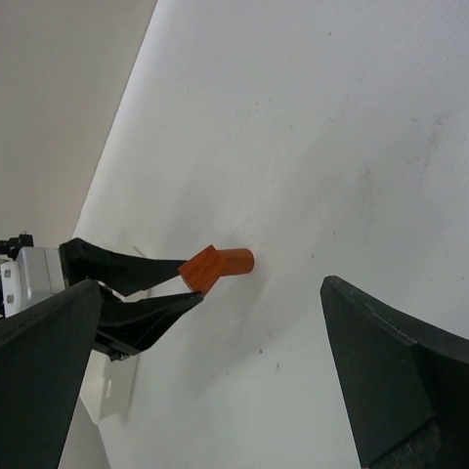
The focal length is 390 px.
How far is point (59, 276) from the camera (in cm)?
25.7
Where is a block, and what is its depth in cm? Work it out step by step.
Position in the image: (203, 267)
Endpoints: (207, 246), (222, 277)
Apparent size = sqrt((222 - 207)^2 + (277 - 246)^2) = 34 px
Real size: about 3.6 cm
Distance = focal length * real size / apparent size = 390 * 3.6 / 34 = 41.3 cm
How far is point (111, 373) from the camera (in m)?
0.62
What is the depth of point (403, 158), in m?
0.30
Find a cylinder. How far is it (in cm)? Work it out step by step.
Position in the image: (236, 260)
Endpoints: (235, 249), (238, 273)
Apparent size = sqrt((238 - 235)^2 + (273 - 249)^2) = 24 px
Real size: about 2.6 cm
Distance = focal length * real size / apparent size = 390 * 2.6 / 24 = 42.2 cm
